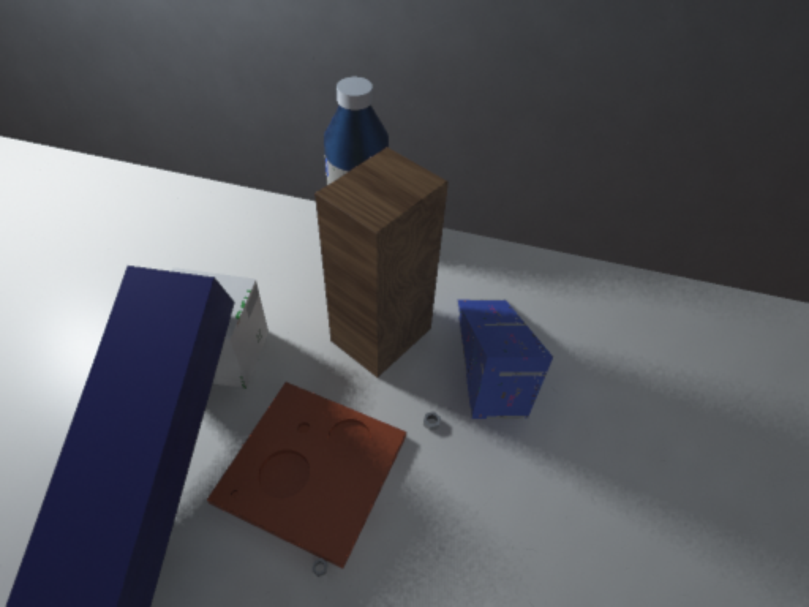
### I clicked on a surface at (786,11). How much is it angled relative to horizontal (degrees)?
90

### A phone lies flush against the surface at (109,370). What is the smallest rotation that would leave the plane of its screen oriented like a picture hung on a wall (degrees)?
71

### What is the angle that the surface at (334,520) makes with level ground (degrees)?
0

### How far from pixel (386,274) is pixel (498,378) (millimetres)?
115

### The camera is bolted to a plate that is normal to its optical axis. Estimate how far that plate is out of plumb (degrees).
50

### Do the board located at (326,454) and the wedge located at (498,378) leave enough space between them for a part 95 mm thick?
No

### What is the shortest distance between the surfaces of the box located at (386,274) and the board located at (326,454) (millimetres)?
39

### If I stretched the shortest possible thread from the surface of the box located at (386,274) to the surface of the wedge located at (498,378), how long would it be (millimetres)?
27

